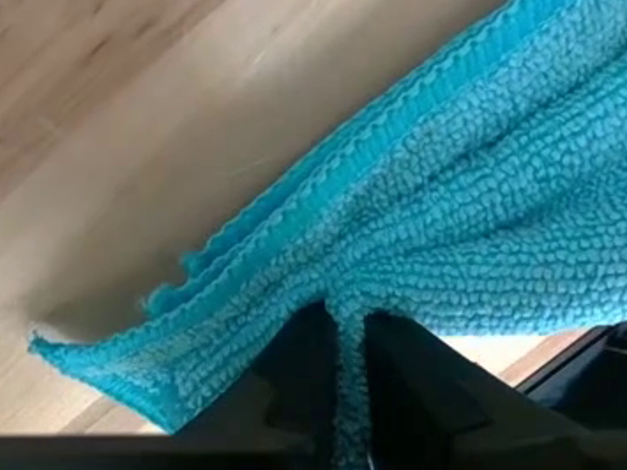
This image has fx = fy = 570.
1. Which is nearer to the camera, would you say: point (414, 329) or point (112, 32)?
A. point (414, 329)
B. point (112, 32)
B
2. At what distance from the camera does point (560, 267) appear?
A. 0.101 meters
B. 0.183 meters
A
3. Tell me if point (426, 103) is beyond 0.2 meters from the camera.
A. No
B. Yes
A
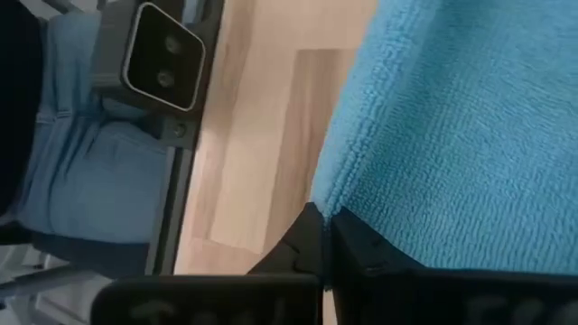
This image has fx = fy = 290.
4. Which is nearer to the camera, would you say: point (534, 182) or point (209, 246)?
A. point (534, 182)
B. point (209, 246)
A
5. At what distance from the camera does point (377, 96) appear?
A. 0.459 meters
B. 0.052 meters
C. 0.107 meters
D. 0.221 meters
C
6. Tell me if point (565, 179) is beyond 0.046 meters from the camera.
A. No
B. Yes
B
